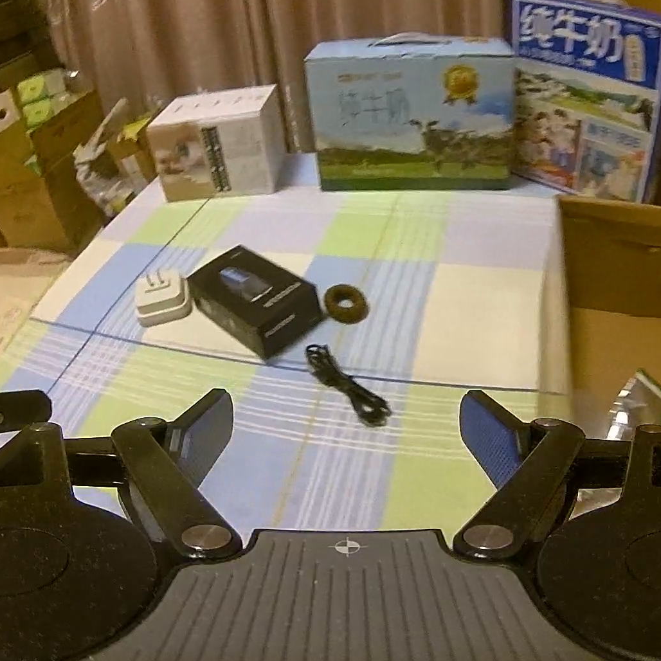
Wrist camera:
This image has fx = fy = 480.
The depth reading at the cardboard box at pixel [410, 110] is 24 inches.
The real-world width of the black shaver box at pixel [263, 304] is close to 3 inches.
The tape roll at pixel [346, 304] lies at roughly 20 inches from the camera.
